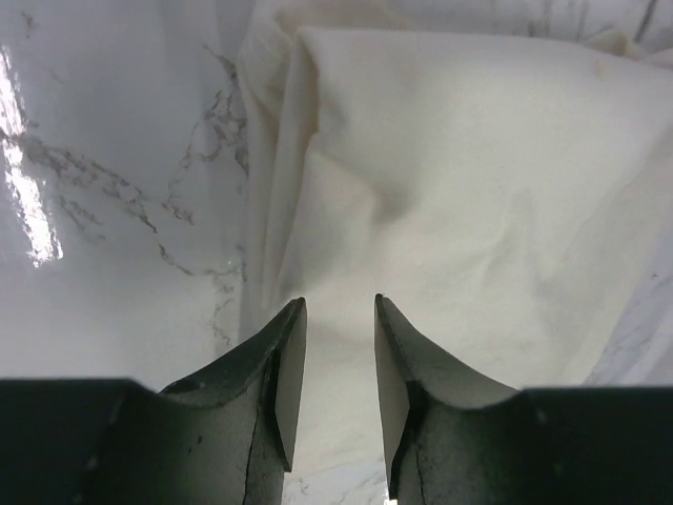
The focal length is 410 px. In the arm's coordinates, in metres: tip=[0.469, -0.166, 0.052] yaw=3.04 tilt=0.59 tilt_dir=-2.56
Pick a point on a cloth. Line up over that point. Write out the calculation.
Cloth: pixel (480, 179)
Where the gripper would land: (329, 296)
Gap right in the picture ≈ 0.056 m
Gap up in the picture ≈ 0.039 m
Picture right, in the arm's axes = (cos(yaw), sin(yaw)) = (cos(3.04), sin(3.04)) = (-0.995, 0.101)
Picture up, in the arm's axes = (-sin(yaw), cos(yaw)) = (-0.101, -0.995)
Move = gap right × picture right + gap up × picture up = 0.056 × (-0.995, 0.101) + 0.039 × (-0.101, -0.995) = (-0.060, -0.033) m
New position = tip + move = (0.469, -0.166) + (-0.060, -0.033) = (0.409, -0.199) m
Distance to move = √((-0.060)² + (-0.033)²) = 0.068 m
Lined up before moving (within 0.02 m)? 0.068 ≥ 0.02, so no
